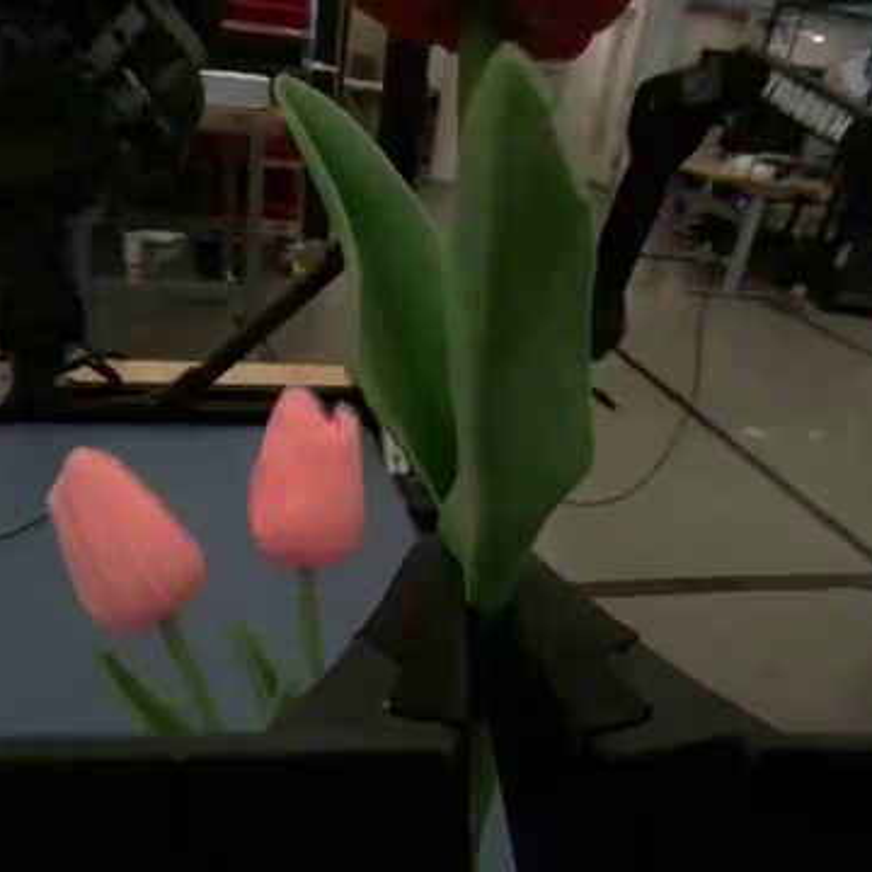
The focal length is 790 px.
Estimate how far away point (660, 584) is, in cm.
212.7
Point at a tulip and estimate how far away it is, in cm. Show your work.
Location: (129, 548)
Opposite edges: (107, 627), (193, 541)
Size in pixels = sqrt((193 - 107)^2 + (627 - 541)^2) = 122 px
Actual size ≈ 3.0 cm
Distance = focal length * actual size / size in pixels = 790 * 3.0 / 122 = 19.4 cm
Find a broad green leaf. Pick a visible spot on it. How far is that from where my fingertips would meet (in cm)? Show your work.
Where the fingertips would meet: pixel (480, 580), depth ≈ 11.0 cm
Broad green leaf: pixel (517, 306), depth ≈ 8.1 cm
Forward = object depth - fingertip depth = 8.1 - 11.0 = -2.9 cm
Right of the fingertips ≈ 0.1 cm
Down from the fingertips ≈ -3.3 cm
Straight-line distance = sqrt(forward^2 + right^2 + down^2) = sqrt((-2.9)^2 + 0.1^2 + (-3.3)^2) = 4.4 cm
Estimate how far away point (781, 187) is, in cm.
496.9
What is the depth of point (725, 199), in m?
5.329
